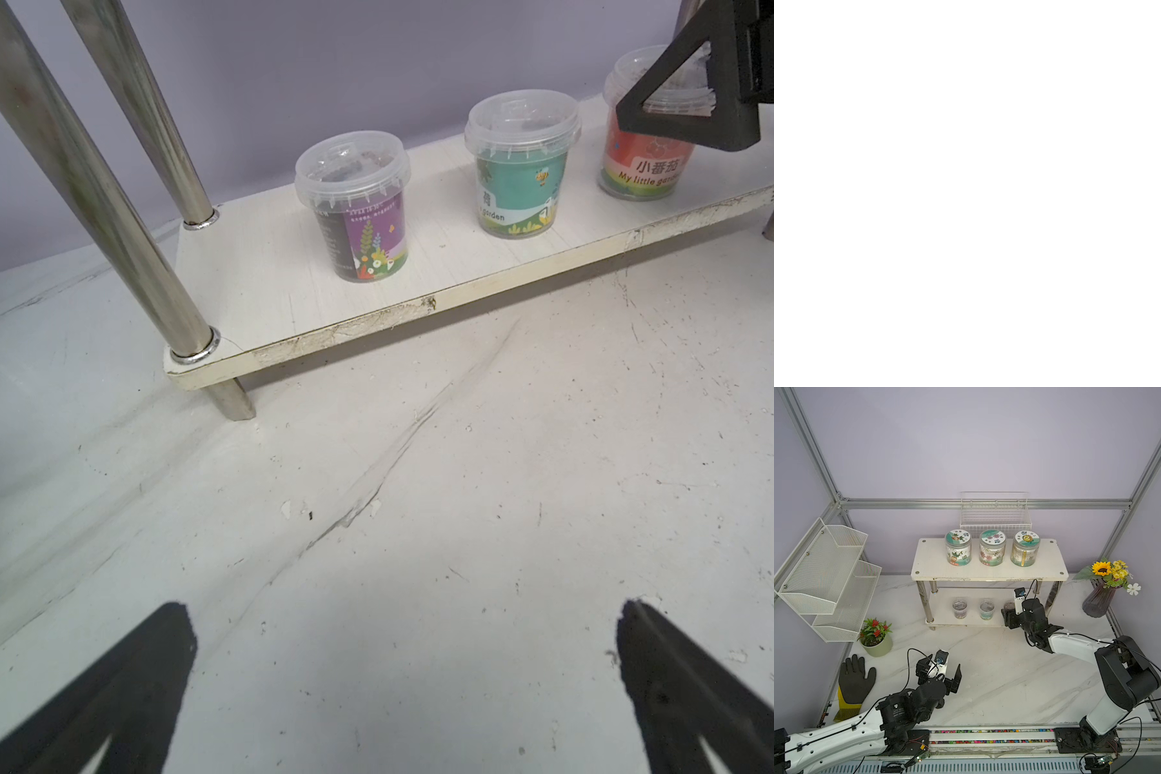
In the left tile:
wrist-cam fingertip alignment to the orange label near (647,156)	15.4 cm right; 8.3 cm up.
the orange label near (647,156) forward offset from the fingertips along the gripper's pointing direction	25.1 cm.
